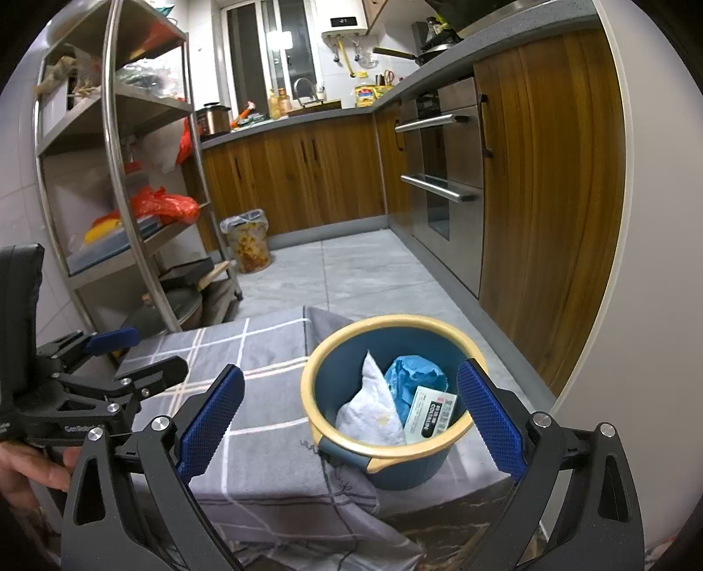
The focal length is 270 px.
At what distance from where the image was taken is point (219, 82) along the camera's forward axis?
4.806 ft

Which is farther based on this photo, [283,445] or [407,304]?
[407,304]

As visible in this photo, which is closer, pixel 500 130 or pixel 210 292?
pixel 500 130

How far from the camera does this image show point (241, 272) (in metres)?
1.439

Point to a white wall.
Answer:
[650, 264]

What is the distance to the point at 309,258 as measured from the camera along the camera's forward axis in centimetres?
147.2

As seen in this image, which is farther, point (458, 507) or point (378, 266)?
point (378, 266)

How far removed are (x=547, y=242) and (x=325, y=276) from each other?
98.6 centimetres

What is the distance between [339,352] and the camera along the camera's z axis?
1.435ft

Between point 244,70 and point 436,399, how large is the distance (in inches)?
100.96

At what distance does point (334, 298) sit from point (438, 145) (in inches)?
26.89

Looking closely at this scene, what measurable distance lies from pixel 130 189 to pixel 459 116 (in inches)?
41.79

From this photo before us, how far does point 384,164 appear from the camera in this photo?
1424mm

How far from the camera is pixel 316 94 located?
5.468ft

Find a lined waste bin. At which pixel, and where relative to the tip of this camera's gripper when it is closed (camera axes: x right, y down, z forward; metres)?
[248, 242], offset (-0.543, -0.286, 1.202)

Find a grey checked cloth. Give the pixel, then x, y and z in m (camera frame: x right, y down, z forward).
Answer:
(259, 365), at (-0.163, 0.133, 0.446)

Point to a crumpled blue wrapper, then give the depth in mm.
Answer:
(415, 374), 438 mm

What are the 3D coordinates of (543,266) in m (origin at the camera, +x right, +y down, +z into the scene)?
(0.359, -0.043, 0.415)

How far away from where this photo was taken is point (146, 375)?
11.9 centimetres

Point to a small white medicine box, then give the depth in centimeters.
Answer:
[431,413], 40.1 centimeters

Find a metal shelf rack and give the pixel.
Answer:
(114, 176)

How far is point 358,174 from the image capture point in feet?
4.975

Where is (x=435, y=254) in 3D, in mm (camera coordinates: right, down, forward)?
(319, -137, 1002)
